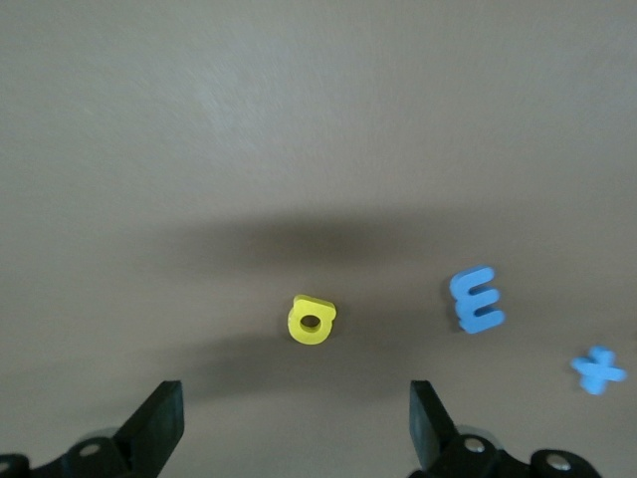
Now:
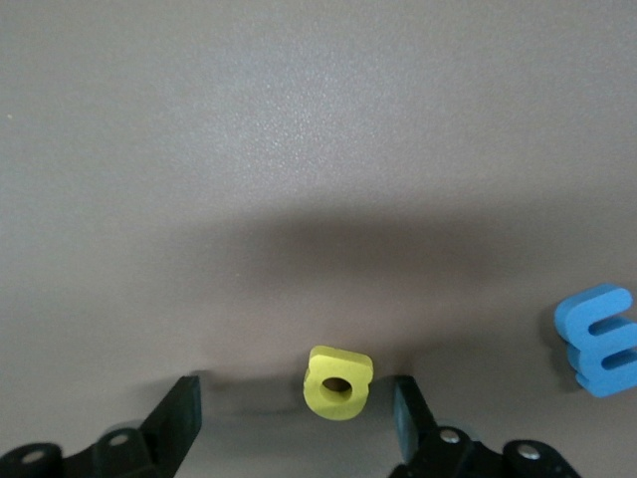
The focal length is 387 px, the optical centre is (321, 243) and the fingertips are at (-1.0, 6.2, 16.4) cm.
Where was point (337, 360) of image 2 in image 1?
[312, 303]
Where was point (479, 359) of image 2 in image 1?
[401, 310]
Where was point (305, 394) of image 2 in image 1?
[289, 326]
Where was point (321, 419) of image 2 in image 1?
[299, 344]
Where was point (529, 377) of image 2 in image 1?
[431, 322]
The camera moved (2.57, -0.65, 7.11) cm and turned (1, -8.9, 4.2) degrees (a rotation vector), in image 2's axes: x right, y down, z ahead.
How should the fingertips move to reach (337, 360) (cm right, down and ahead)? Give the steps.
In image 1: (312, 303)
Lens distortion: small
With the camera's turn undone = (312, 303) rotated by (-1, 8.9, -4.2) degrees = (377, 309)
Disparity in y = 309 - 360 = -51 px
Pixels from centre = 309 - 243 = 66 px
Depth = (focal length × move down - pixels from centre × move ahead) / disparity = (387 × (-0.65) - 66 × 7.11) / (-51) = (-251.55 - 469.26) / (-51) = -720.81 / (-51) = 14.1 cm
Right of the camera = (x - centre x) × depth / focal length = (337 - 321) × 14.1 / 387 = 0.6 cm
Down from the camera = (y - centre y) × depth / focal length = (360 - 243) × 14.1 / 387 = 4.3 cm
Offset = (right, down, depth) - fingertips = (0.6, 4.3, 14.1) - (-1.0, 6.2, 16.4) = (1.6, -1.9, -2.3) cm
If I closed now, would that point be between the fingertips? no
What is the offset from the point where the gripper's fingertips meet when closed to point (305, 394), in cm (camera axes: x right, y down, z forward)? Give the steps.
In image 1: (289, 326)
Lens distortion: small
With the camera's turn undone = (289, 326) rotated by (-1, 8.9, -4.2) degrees = (356, 333)
Disparity in y = 333 - 394 = -61 px
Pixels from centre = 333 - 243 = 90 px
Depth = (focal length × move down - pixels from centre × move ahead) / disparity = (387 × (-0.65) - 90 × 7.11) / (-61) = (-251.55 - 639.9) / (-61) = -891.45 / (-61) = 14.6 cm
Right of the camera = (x - centre x) × depth / focal length = (305 - 321) × 14.6 / 387 = -0.6 cm
Down from the camera = (y - centre y) × depth / focal length = (394 - 243) × 14.6 / 387 = 5.7 cm
Offset = (right, down, depth) - fingertips = (-0.6, 5.7, 14.6) - (-1.0, 6.2, 16.4) = (0.4, -0.5, -1.8) cm
If I closed now, would that point be between the fingertips? yes
